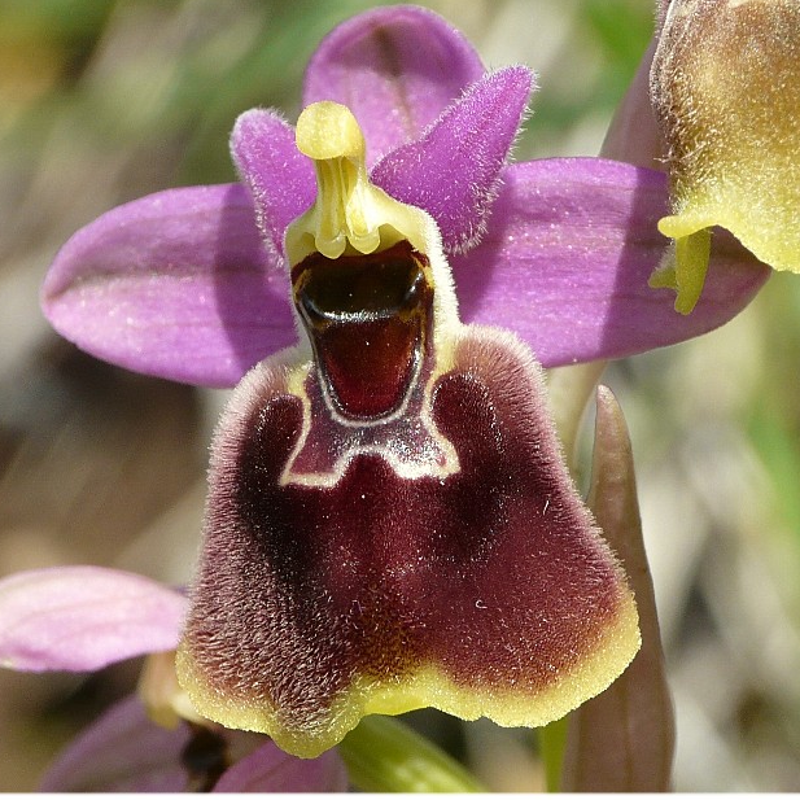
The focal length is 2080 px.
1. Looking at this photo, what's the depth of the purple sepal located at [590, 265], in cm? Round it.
around 7cm
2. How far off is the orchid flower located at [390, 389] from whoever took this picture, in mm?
around 62mm
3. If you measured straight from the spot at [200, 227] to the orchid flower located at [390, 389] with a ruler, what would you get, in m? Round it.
around 0.01m
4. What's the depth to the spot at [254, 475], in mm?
around 61mm
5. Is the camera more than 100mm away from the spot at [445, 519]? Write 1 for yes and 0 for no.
0
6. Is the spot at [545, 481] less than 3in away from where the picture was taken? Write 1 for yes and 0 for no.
1
